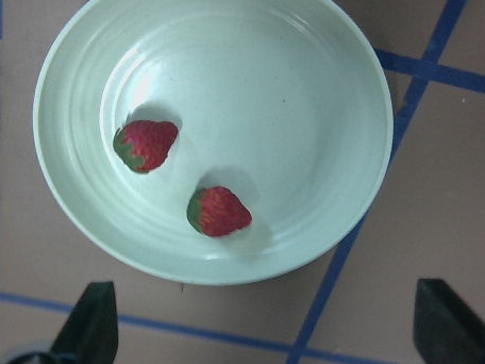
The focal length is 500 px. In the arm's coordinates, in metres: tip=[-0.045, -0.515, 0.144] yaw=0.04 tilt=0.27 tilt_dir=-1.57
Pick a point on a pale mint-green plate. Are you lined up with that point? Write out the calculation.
Pale mint-green plate: pixel (228, 49)
Going straight down, the gripper lands at: (255, 120)
Offset right in the picture ≈ -0.014 m
Offset up in the picture ≈ 0.042 m
Picture right, in the arm's axes = (cos(yaw), sin(yaw)) = (cos(0.04), sin(0.04)) = (0.999, 0.040)
Picture up, in the arm's axes = (-sin(yaw), cos(yaw)) = (-0.040, 0.999)
Move = offset right * picture right + offset up * picture up = -0.014 * (0.999, 0.040) + 0.042 * (-0.040, 0.999) = (-0.016, 0.041) m
New position = tip + move = (-0.045, -0.515) + (-0.016, 0.041) = (-0.061, -0.474) m
Distance to move = sqrt((-0.016)^2 + 0.041^2) = 0.044 m
Lined up (within 0.02 m)? 0.044 >= 0.02, so no
